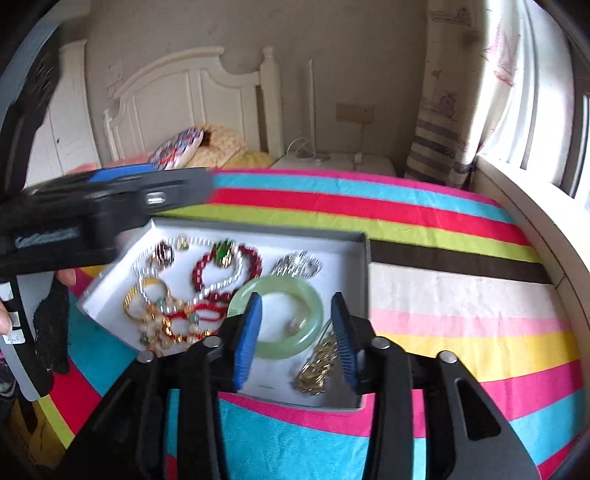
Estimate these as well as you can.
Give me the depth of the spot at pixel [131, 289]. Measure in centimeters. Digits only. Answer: 20.9
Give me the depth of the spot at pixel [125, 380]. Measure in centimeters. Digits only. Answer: 4.8
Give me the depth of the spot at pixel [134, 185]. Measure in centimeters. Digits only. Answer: 6.9
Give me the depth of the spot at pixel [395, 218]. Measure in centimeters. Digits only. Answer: 30.9
